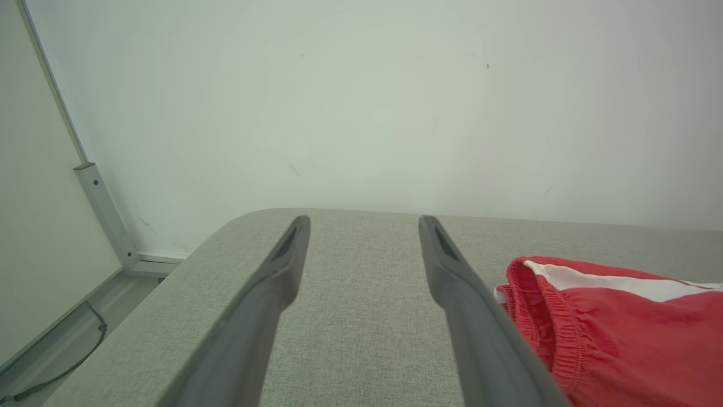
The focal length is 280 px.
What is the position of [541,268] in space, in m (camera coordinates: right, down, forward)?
(0.160, 0.065, 0.237)

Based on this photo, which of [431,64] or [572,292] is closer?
[572,292]

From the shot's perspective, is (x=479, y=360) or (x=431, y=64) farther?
(x=431, y=64)

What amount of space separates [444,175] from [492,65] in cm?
22.4

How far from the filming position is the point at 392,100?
1.760 feet

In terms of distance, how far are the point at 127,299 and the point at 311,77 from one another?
2.524 feet

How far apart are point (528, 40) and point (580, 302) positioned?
0.460 metres

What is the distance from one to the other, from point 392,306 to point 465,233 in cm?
18.4

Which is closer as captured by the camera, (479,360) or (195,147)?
(479,360)

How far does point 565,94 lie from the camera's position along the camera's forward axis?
0.501 metres

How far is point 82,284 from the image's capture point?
610 millimetres

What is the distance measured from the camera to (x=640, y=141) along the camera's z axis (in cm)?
52.0

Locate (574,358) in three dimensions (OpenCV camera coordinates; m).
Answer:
(0.147, 0.112, 0.179)

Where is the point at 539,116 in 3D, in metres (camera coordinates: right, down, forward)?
(0.347, -0.148, 0.522)

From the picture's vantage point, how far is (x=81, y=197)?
59.7 cm

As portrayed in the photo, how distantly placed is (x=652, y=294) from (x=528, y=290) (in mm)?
137

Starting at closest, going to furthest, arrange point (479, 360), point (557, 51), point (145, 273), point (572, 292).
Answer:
1. point (479, 360)
2. point (572, 292)
3. point (557, 51)
4. point (145, 273)

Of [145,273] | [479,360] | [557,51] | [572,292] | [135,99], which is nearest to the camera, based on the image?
[479,360]

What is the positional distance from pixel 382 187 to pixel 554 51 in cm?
40.4

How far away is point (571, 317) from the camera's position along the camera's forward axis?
195 millimetres

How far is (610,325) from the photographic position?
0.209m

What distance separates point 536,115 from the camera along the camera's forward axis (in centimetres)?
52.1

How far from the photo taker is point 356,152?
58.7cm
